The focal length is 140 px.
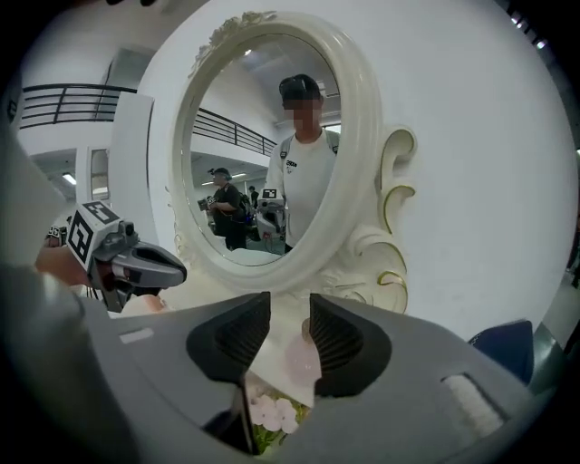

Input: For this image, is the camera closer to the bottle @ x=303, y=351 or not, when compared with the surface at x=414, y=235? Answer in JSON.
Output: {"value": false}
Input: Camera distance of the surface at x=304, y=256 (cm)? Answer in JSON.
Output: {"value_cm": 19.5}
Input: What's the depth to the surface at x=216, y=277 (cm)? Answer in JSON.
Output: {"value_cm": 32.4}
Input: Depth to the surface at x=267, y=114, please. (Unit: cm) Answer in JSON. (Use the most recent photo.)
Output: {"value_cm": 401.7}
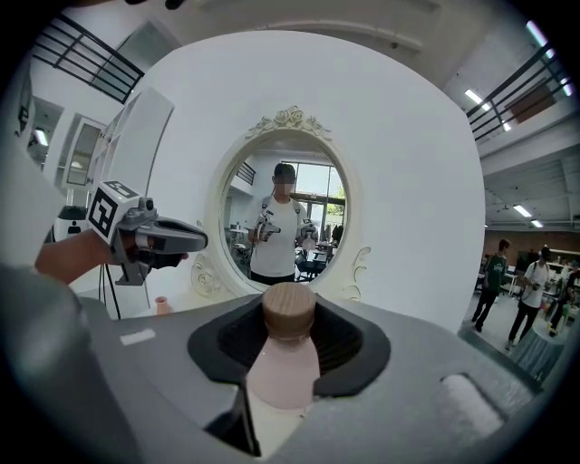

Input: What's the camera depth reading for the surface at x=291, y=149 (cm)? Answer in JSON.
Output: {"value_cm": 44.3}
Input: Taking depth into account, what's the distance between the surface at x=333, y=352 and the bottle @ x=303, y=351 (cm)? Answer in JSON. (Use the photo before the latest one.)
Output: {"value_cm": 18.9}
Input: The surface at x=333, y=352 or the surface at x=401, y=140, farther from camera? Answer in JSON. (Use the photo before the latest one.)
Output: {"value": "surface at x=401, y=140"}
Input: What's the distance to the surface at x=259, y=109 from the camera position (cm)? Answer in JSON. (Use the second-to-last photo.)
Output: {"value_cm": 366.8}
